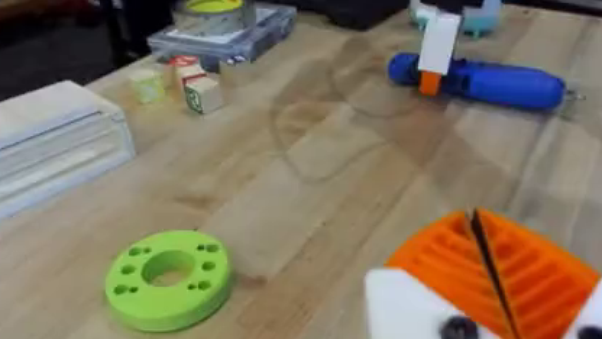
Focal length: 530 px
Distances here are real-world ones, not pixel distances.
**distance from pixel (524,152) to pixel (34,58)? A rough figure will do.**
325 centimetres

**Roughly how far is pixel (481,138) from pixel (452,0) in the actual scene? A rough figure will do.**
15 centimetres

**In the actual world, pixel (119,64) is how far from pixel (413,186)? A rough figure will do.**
266 centimetres

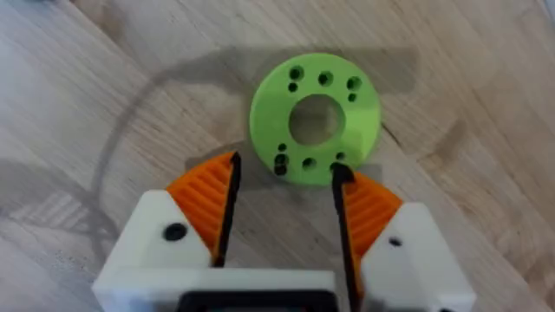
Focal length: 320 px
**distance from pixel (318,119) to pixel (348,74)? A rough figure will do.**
4 centimetres

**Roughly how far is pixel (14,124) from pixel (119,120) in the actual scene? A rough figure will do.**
7 centimetres

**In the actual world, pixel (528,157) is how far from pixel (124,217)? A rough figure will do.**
31 centimetres

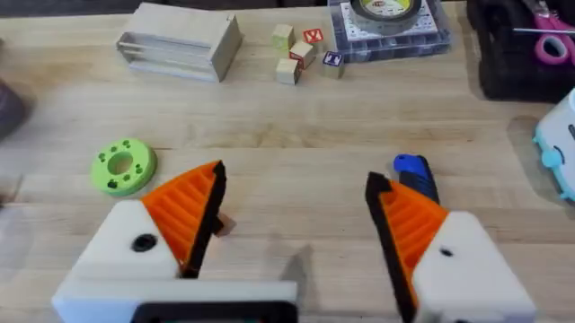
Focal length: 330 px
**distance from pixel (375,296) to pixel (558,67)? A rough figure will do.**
39 centimetres

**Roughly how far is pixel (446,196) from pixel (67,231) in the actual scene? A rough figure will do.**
52 centimetres

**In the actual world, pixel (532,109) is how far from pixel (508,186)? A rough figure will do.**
14 centimetres

